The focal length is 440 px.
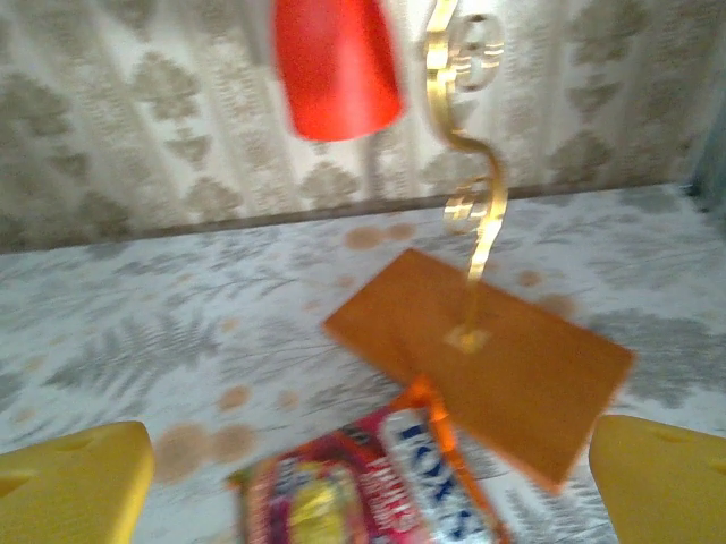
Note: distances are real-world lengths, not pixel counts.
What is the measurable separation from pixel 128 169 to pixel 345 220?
252 millimetres

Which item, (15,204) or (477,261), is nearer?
(477,261)

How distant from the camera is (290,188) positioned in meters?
0.516

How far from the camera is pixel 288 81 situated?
27.5cm

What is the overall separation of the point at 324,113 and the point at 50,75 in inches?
13.22

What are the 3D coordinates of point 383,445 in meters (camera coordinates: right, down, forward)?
(0.011, 0.111, 0.282)

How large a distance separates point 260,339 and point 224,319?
0.050m

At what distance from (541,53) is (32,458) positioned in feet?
1.567

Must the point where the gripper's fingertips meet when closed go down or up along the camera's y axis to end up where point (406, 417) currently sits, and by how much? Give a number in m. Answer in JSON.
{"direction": "down", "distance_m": 0.063}

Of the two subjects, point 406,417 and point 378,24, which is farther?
point 406,417

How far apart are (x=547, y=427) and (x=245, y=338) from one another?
0.257 metres

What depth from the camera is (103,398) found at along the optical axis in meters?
0.372

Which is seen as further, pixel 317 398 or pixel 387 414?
pixel 317 398

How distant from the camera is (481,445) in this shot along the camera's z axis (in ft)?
0.985

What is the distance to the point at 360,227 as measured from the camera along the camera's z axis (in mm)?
495

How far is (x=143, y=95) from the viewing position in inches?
17.40

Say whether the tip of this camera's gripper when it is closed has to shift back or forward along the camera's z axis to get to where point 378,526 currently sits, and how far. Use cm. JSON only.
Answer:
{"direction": "forward", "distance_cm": 15.2}

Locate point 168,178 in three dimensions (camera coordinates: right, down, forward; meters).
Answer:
(-0.227, -0.107, 0.506)

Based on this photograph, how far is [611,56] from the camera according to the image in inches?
16.60

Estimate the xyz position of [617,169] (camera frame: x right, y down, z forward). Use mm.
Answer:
(287, -117, 501)

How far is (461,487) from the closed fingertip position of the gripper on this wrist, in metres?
0.199

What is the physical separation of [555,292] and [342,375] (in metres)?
0.201

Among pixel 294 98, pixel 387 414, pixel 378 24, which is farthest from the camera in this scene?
pixel 387 414

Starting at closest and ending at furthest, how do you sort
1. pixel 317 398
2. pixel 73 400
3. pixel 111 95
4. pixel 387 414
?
pixel 387 414
pixel 317 398
pixel 73 400
pixel 111 95

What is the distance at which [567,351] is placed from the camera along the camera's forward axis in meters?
0.327

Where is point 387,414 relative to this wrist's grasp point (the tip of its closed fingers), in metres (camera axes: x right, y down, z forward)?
(0.013, 0.062, 0.210)

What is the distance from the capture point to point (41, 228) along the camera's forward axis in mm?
552
